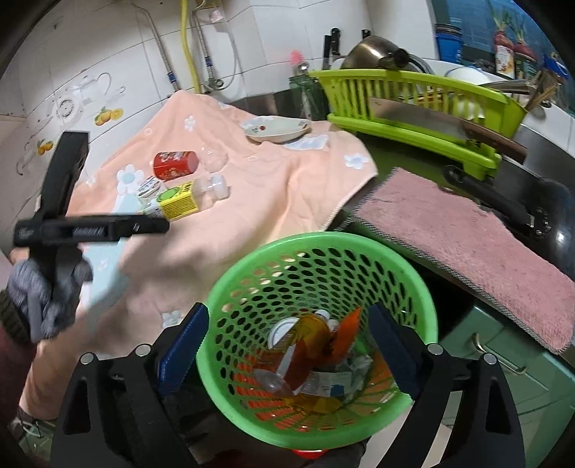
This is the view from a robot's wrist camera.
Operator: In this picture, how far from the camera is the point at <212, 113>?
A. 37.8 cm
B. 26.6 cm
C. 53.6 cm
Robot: C
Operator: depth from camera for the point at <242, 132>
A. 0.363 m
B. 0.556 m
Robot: B
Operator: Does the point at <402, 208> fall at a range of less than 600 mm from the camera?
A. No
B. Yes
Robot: B
